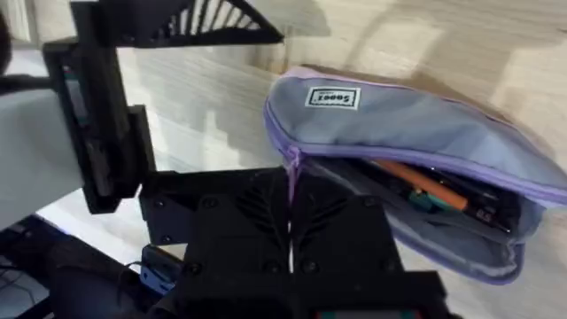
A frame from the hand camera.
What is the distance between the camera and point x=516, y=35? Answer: Point x=516, y=35 sits about 0.237 metres away.
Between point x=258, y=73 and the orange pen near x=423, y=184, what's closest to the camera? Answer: Closer: the orange pen near x=423, y=184
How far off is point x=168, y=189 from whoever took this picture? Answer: I'd estimate 0.222 metres.
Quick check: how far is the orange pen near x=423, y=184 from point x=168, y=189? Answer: It's about 0.186 metres.
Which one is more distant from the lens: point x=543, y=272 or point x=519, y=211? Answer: Point x=543, y=272 sits farther back.
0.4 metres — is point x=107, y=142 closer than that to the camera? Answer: Yes
